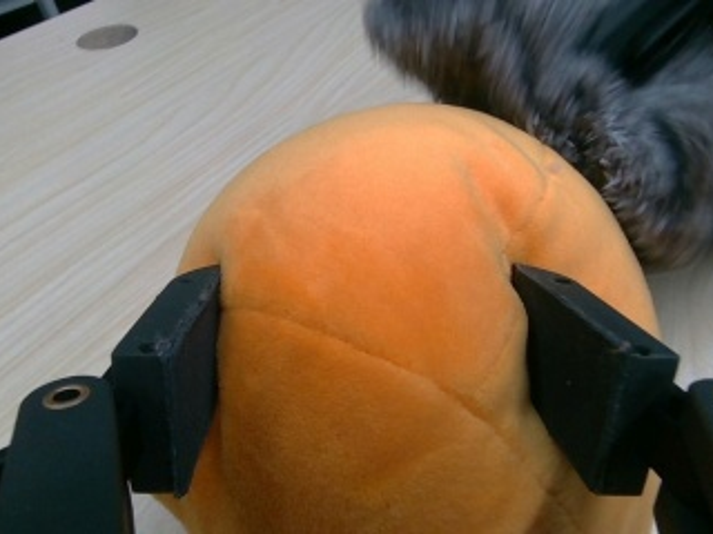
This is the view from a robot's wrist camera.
Query: I'd like the distance from the camera to the ball at x=388, y=334.
Result: 8.1 cm
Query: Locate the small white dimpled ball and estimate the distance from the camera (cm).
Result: no small white dimpled ball visible
